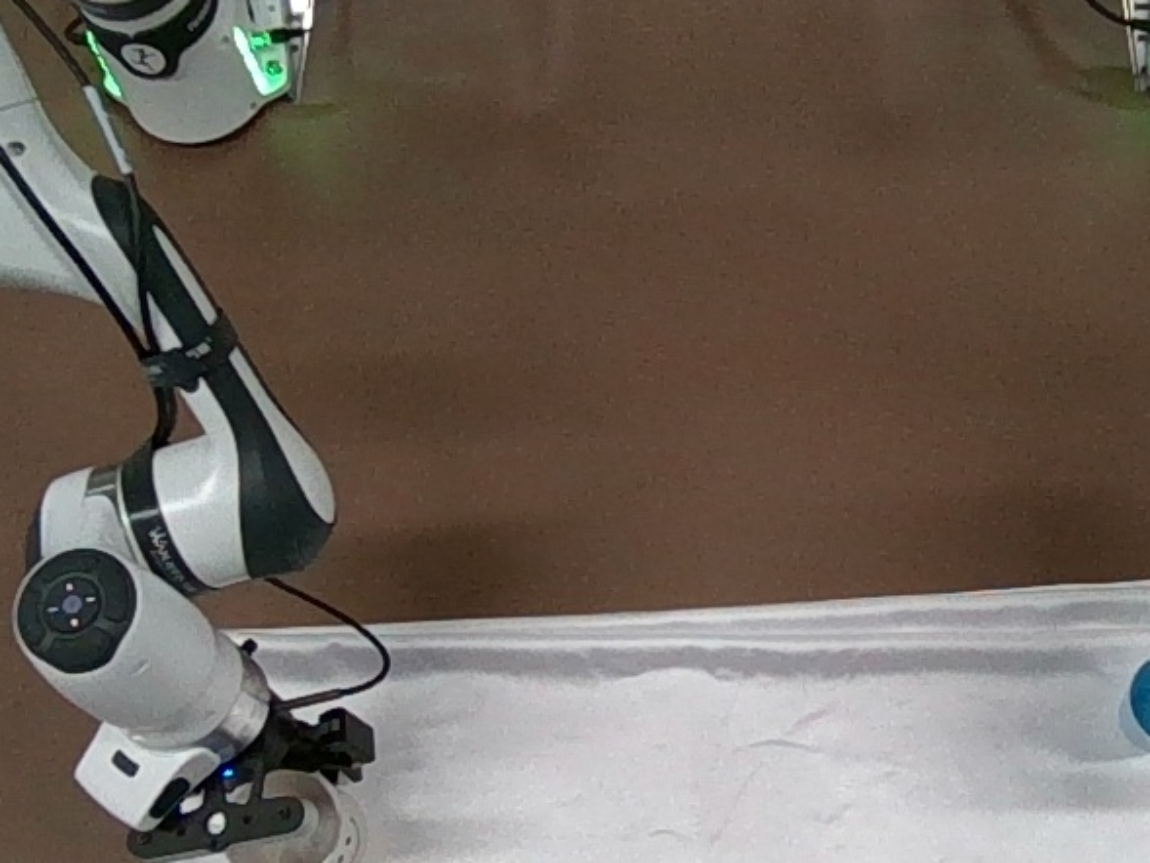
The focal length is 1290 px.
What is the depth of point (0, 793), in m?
1.062
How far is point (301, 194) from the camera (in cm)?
125.0
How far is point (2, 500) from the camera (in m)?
1.156
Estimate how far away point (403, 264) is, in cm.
122.4
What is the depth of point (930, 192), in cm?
123.3
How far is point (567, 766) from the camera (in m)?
1.053
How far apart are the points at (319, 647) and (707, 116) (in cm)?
62.9
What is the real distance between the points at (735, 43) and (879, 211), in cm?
23.9
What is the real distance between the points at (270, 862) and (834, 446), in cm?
58.5
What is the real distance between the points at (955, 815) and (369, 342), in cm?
67.3
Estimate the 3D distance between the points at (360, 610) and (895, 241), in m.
0.598
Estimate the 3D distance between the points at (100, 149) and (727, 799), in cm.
89.7
